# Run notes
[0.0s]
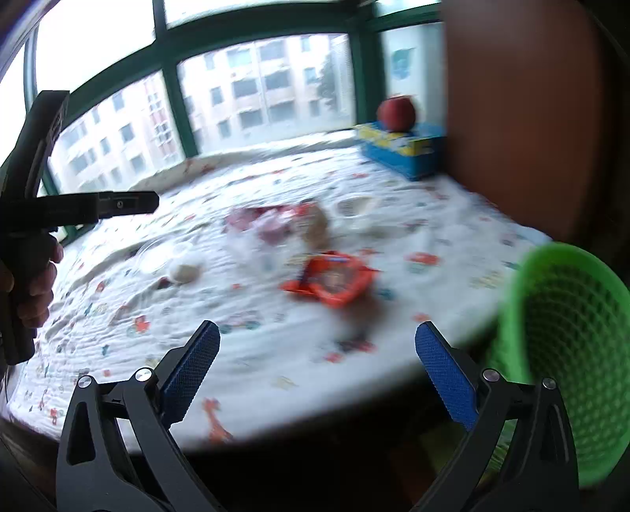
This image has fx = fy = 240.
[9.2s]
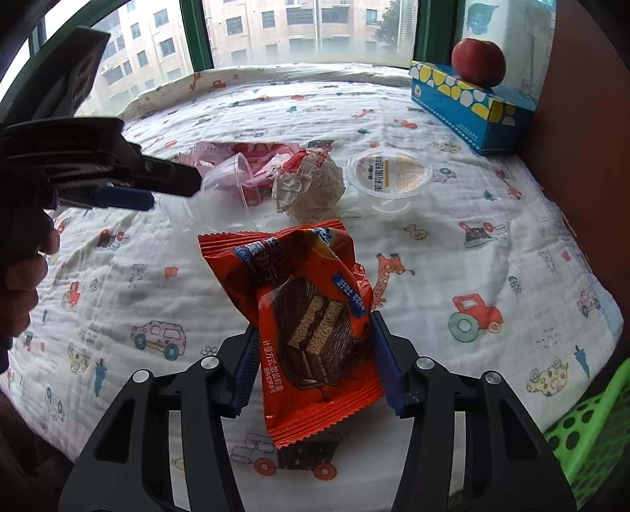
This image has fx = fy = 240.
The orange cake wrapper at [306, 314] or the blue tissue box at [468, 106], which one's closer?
orange cake wrapper
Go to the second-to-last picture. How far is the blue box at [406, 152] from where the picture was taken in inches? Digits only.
16.2
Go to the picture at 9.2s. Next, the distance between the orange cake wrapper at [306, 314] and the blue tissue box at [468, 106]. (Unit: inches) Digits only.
13.0
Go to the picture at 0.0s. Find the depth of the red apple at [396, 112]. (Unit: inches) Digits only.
16.5
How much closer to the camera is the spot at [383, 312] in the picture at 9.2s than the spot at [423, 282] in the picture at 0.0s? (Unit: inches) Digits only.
4.0
